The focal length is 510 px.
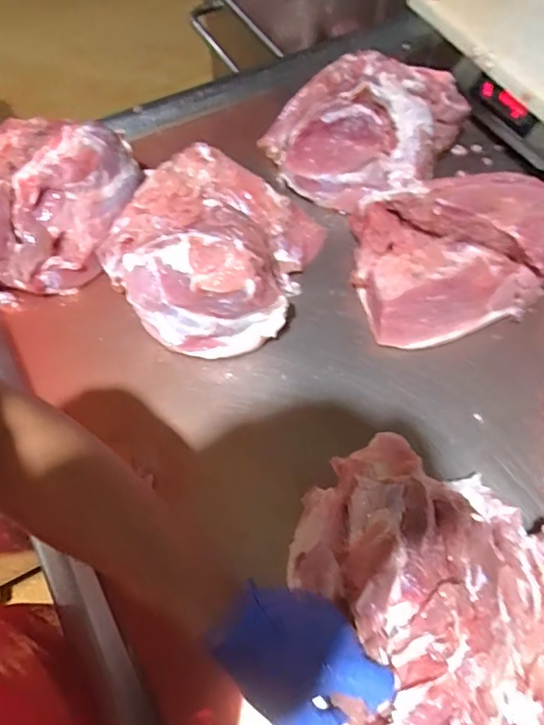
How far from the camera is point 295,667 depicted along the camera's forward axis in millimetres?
362

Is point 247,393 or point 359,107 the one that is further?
point 359,107

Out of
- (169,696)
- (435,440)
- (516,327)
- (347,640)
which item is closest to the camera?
(347,640)

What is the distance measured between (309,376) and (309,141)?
1.030 feet

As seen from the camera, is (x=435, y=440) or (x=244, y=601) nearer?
(x=244, y=601)

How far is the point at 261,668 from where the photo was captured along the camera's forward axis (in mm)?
364

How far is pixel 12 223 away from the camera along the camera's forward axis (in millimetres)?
596

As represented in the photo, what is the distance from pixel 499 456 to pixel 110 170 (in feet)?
1.873

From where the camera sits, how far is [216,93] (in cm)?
80.6

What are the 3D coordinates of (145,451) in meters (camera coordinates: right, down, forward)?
(-0.139, 0.098, 0.560)

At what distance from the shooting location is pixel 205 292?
520 mm

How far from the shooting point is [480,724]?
371mm

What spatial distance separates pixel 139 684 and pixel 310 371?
0.362 m

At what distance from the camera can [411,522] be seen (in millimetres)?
411

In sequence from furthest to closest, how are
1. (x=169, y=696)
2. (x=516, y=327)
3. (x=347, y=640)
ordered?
1. (x=516, y=327)
2. (x=169, y=696)
3. (x=347, y=640)

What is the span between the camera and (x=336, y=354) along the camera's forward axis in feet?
2.010

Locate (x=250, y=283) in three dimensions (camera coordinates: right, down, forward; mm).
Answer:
(-22, -81, 519)

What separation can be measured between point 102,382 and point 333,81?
1.668 feet

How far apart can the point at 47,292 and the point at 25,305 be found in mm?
38

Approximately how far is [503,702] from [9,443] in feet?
1.306

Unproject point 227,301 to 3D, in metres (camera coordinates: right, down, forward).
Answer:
(-0.047, -0.063, 0.532)

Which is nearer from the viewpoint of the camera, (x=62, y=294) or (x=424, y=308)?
(x=424, y=308)

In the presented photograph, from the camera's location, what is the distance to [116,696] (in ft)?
1.561
